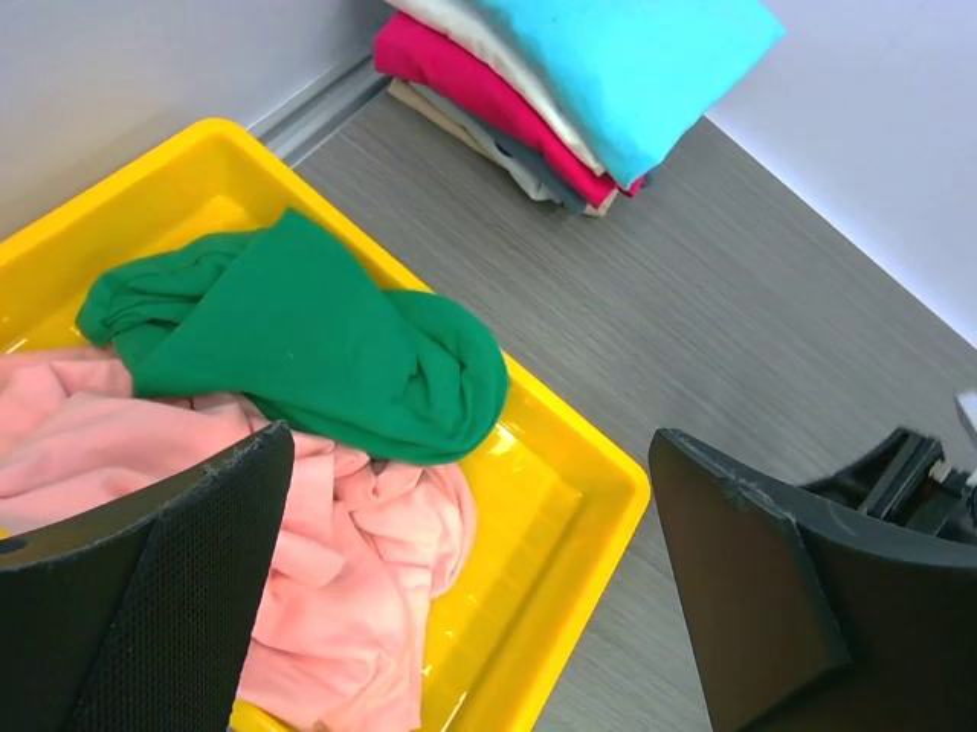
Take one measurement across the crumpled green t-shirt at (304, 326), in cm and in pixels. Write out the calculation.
Physical size ≈ 24.7 cm
Edge pixels: (102, 273), (508, 380)
Size in pixels = √((508 − 102)² + (380 − 273)²) = 420 px
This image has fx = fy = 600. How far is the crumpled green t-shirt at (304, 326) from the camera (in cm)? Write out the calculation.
Depth = focal length × physical size ÷ size in pixels = 600 × 24.7 ÷ 420 = 35.3 cm
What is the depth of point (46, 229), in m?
0.31
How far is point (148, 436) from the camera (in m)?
0.29
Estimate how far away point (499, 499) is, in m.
0.41
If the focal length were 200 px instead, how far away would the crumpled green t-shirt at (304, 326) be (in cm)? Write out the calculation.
Depth = focal length × physical size ÷ size in pixels = 200 × 24.7 ÷ 420 = 11.8 cm
